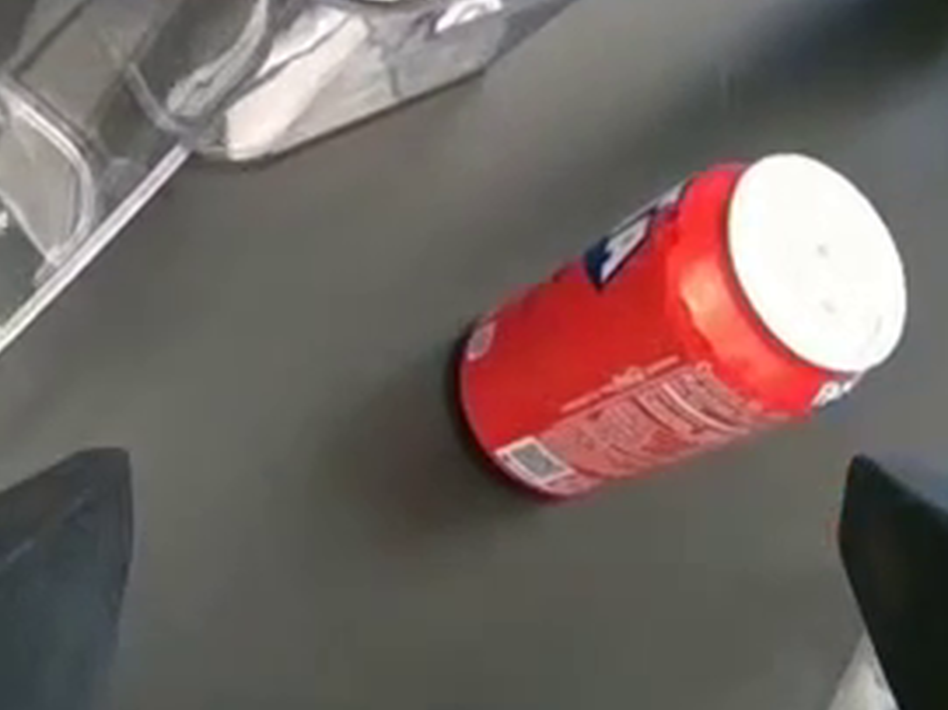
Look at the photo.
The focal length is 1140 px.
(1) How much is the width of the lone can in centimeters? Tell me briefly.
Solution: 6.0 centimeters or so.
(2) How long does the lone can measure from end to end in centimeters? Tell me briefly.
Solution: Around 13.0 centimeters long.
